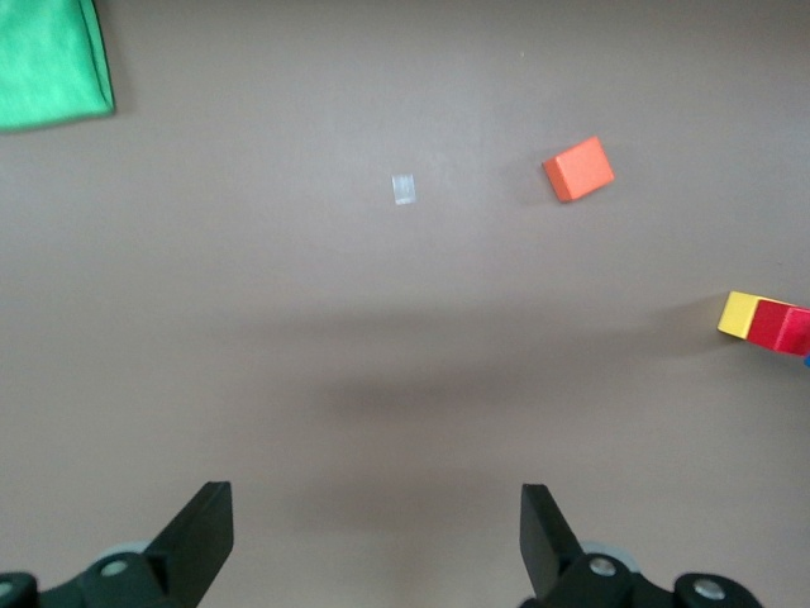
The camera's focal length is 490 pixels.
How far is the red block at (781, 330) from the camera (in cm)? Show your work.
Physical size: about 4.9 cm
Edge pixels: (776, 351), (788, 304)
Apparent size = sqrt((788 - 776)^2 + (351 - 304)^2) = 49 px
Depth = focal length * physical size / apparent size = 490 * 4.9 / 49 = 49.0 cm
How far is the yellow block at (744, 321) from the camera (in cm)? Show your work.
Physical size: about 5.0 cm
Edge pixels: (739, 337), (754, 296)
Apparent size = sqrt((754 - 739)^2 + (337 - 296)^2) = 44 px
Depth = focal length * physical size / apparent size = 490 * 5.0 / 44 = 55.7 cm
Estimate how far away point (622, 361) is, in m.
0.599
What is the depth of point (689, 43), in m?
0.533
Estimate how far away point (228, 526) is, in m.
0.151
